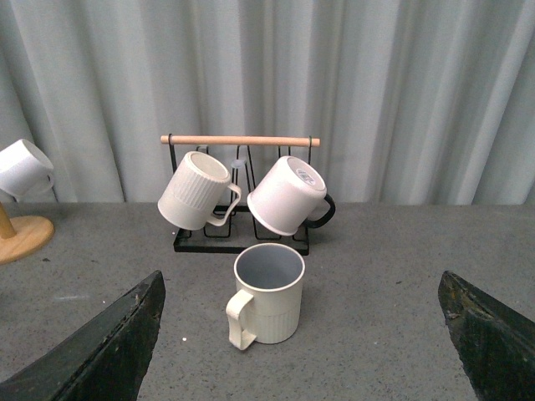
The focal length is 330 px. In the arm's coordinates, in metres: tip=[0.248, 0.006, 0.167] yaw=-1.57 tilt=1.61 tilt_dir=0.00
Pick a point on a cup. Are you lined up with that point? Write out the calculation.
Cup: pixel (264, 308)
Where the gripper would land if lowered vertically: below the picture
Offset right in the picture ≈ -0.018 m
Offset up in the picture ≈ 0.195 m
Picture right, in the arm's axes = (cos(yaw), sin(yaw)) = (cos(-1.57), sin(-1.57)) = (0.001, -1.000)
Picture up, in the arm's axes = (-sin(yaw), cos(yaw)) = (1.000, 0.001)
Move = offset right · picture right + offset up · picture up = -0.018 · (0.001, -1.000) + 0.195 · (1.000, 0.001) = (0.195, 0.018) m
Target = tip + move = (0.248, 0.006) + (0.195, 0.018) = (0.443, 0.024) m
Distance to move = √(0.195² + 0.018²) = 0.196 m
Lined up (within 0.02 m)? 0.196 ≥ 0.02, so no
